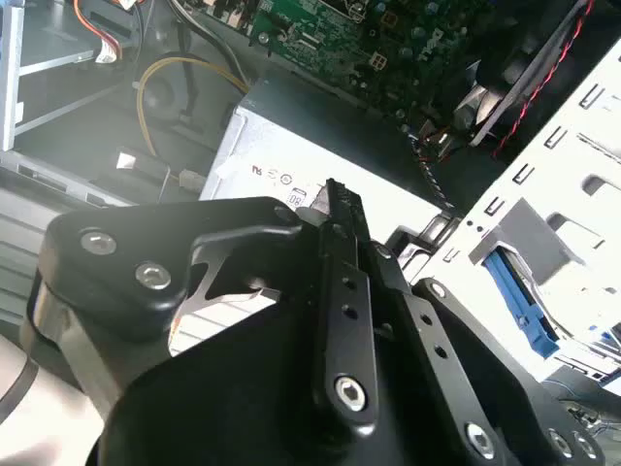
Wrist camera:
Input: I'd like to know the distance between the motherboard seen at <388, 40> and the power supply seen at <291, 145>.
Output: 159 millimeters
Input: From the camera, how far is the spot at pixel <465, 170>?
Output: 241 millimeters
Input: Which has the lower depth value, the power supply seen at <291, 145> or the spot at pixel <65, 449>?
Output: The power supply seen at <291, 145>
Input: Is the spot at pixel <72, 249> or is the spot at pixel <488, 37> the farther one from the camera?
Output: The spot at pixel <488, 37>
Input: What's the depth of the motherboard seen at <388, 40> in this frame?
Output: 303 millimeters
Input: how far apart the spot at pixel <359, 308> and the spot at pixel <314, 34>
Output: 281 millimeters
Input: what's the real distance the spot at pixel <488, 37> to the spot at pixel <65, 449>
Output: 547 millimeters
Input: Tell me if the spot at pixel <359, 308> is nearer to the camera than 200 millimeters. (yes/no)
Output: Yes
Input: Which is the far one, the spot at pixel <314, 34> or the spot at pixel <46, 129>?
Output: The spot at pixel <314, 34>
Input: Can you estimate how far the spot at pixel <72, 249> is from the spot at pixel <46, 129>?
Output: 245 millimeters
